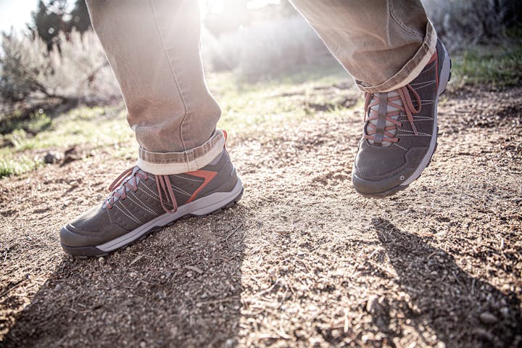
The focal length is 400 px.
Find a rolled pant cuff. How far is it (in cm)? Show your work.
Position in the image: (181, 157)
Edge pixels: (140, 167), (224, 146)
Span in the image = √((224 - 140)² + (167 - 146)²) = 87 px
Real span ≈ 12.8 cm
Distance = focal length × real span / span in the image = 400 × 12.8 / 87 = 58.9 cm
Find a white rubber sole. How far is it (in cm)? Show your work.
Position in the image: (181, 211)
Edge pixels: (98, 249), (242, 188)
Span in the image = √((242 - 98)² + (249 - 188)²) = 156 px
Real span ≈ 24.9 cm
Distance = focal length × real span / span in the image = 400 × 24.9 / 156 = 63.8 cm
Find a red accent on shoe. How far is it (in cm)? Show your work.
Position in the image: (205, 183)
Edge pixels: (187, 202), (207, 170)
Span in the image = √((207 - 187)² + (202 - 170)²) = 38 px
Real span ≈ 5.9 cm
Distance = focal length × real span / span in the image = 400 × 5.9 / 38 = 62.1 cm
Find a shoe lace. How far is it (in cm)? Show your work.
Position in the image: (133, 185)
Edge pixels: (110, 184), (173, 191)
Span in the image = √((173 - 110)² + (191 - 184)²) = 63 px
Real span ≈ 9.7 cm
Distance = focal length × real span / span in the image = 400 × 9.7 / 63 = 61.6 cm
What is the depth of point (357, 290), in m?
0.479
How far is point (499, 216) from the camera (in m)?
0.562
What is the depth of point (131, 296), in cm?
51.5
